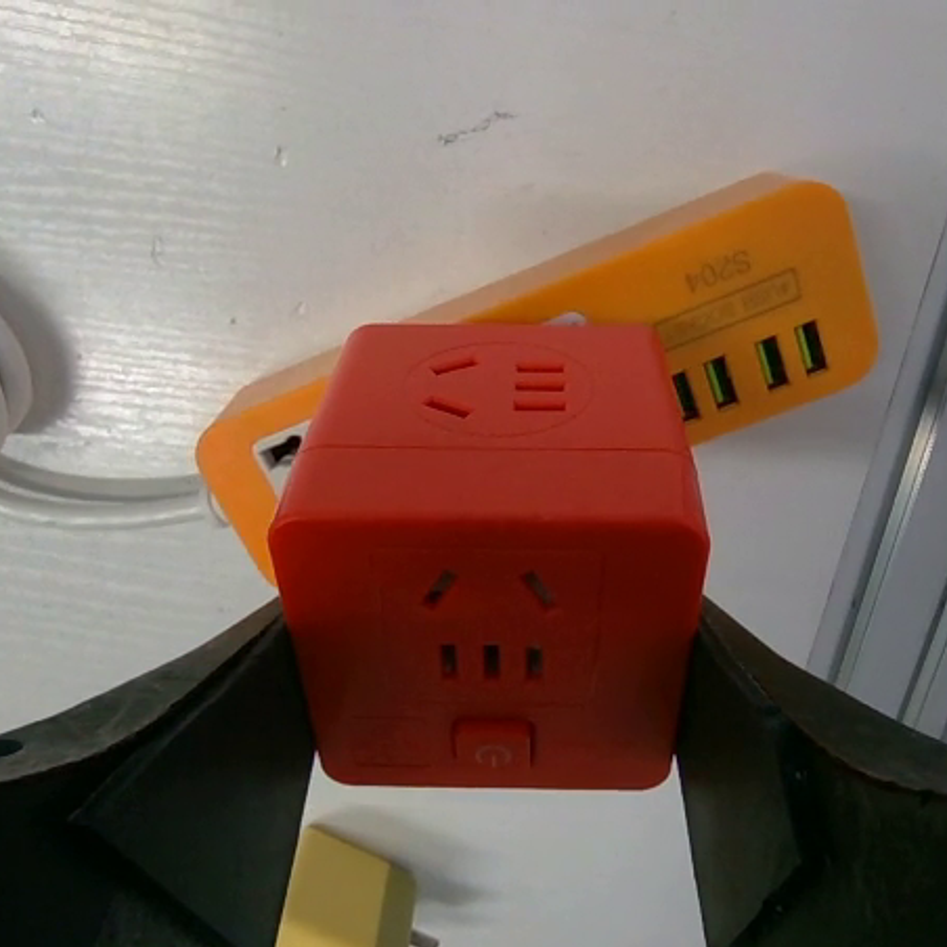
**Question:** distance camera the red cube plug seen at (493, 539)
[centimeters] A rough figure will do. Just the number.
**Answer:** 11

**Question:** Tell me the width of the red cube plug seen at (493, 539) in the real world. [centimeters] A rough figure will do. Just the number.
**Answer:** 6

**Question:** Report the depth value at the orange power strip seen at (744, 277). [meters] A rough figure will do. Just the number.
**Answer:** 0.18

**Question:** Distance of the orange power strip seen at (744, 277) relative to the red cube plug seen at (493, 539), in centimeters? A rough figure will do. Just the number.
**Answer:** 10

